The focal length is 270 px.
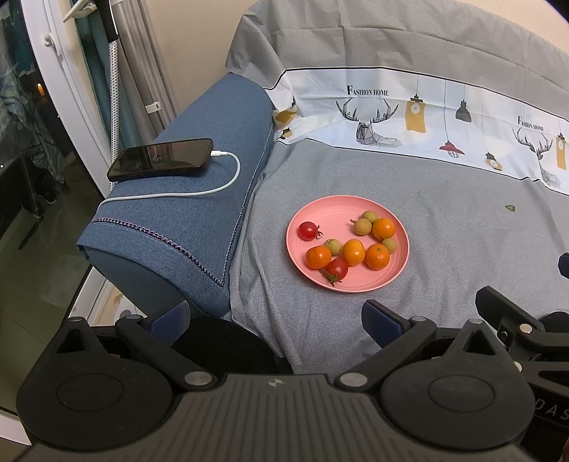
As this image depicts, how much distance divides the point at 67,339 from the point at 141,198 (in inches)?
10.59

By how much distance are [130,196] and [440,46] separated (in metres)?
0.832

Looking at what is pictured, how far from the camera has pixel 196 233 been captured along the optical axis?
1.017 feet

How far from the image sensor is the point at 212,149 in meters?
0.358

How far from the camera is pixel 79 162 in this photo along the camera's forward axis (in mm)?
822

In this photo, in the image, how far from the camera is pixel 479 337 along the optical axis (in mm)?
72

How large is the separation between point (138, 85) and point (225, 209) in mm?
652

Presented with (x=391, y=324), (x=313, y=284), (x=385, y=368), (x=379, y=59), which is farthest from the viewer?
(x=379, y=59)

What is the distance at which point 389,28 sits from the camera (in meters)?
0.499

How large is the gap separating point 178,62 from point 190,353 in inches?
40.91

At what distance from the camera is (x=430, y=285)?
0.352 meters

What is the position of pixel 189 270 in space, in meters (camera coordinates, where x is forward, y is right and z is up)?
(0.287, -0.100, -0.037)

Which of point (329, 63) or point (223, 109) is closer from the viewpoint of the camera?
point (223, 109)

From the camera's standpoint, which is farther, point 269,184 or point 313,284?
point 269,184

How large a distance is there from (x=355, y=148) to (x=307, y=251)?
1.127 ft

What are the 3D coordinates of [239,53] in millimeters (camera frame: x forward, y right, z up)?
(625, -109, 533)

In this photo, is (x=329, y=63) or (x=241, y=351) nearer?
(x=241, y=351)

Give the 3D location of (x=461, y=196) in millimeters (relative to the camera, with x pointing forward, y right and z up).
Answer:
(470, 399, 89)

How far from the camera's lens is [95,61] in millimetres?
556

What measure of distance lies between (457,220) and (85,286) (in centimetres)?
122.6

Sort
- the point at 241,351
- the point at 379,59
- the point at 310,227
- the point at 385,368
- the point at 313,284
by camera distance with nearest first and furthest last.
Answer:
the point at 385,368, the point at 241,351, the point at 313,284, the point at 310,227, the point at 379,59

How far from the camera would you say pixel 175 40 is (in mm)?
755

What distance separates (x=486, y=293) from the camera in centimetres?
11.0
